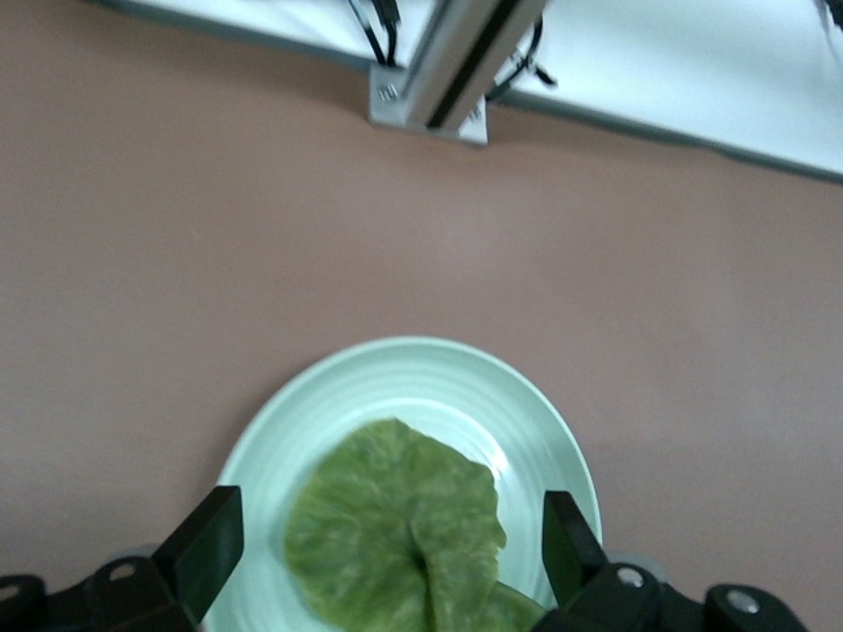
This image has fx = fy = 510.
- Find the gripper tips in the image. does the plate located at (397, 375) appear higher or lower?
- The plate located at (397, 375) is higher in the image.
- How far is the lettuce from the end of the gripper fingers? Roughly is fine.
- Something like 93 mm.
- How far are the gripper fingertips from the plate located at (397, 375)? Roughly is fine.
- Approximately 112 mm.
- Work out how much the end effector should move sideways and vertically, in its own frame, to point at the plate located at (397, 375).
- Move 5 mm left and 24 mm up.
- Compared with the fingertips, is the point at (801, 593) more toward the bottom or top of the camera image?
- The point at (801, 593) is closer to the bottom edge than the fingertips.
